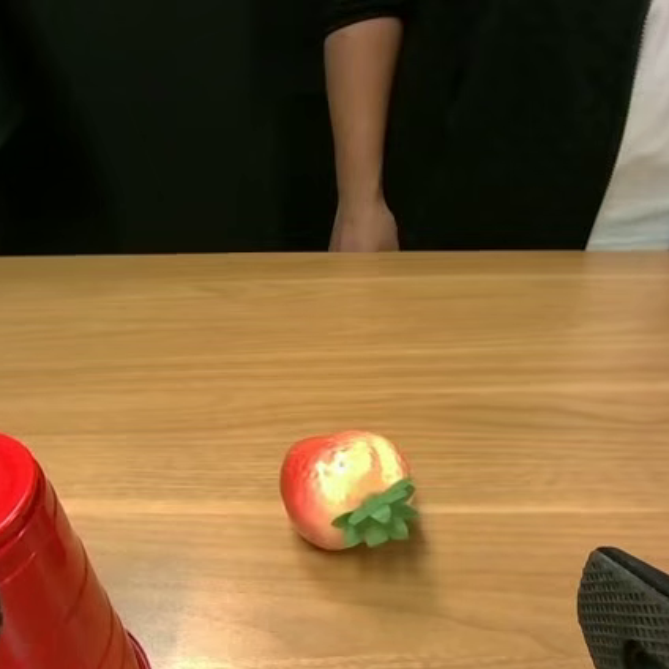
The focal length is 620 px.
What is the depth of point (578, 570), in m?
0.278
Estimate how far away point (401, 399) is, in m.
0.395
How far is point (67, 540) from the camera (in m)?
0.186
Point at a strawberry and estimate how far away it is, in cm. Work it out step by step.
Position in the image: (346, 485)
Opposite edges: (283, 498), (412, 483)
Span in pixels = sqrt((412 - 283)**2 + (498 - 483)**2) = 130 px
Actual span ~ 5.8 cm
Distance from the camera = focal length * actual span / span in pixels = 620 * 5.8 / 130 = 27.7 cm
